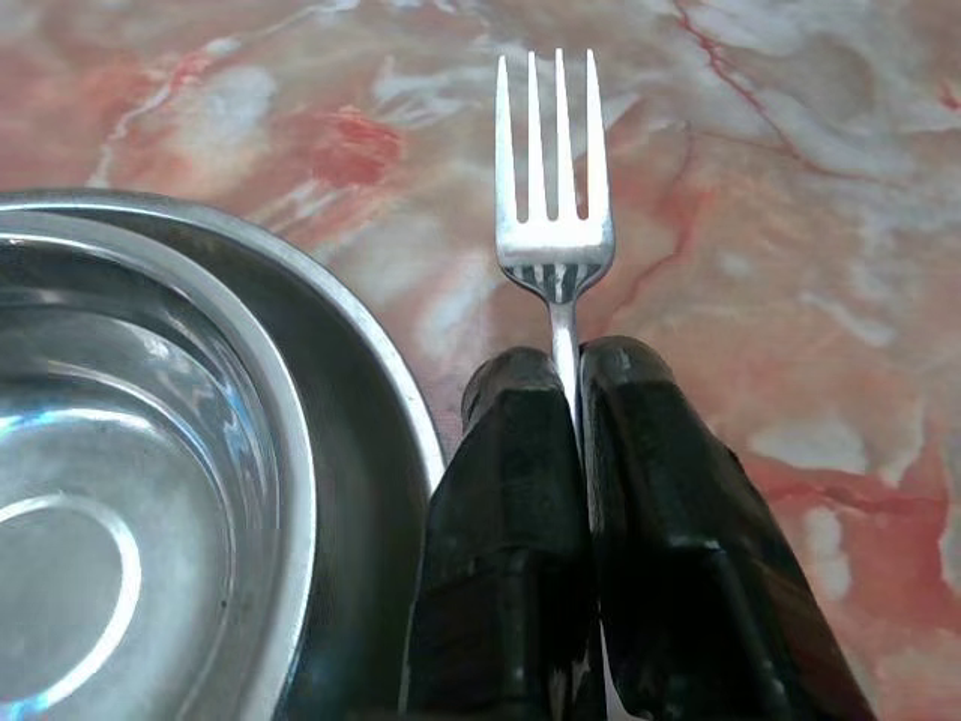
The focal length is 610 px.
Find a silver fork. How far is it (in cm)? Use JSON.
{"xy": [559, 256], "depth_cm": 11.6}
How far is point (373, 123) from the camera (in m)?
0.233
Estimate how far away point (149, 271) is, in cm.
12.5
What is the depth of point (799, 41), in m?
0.279
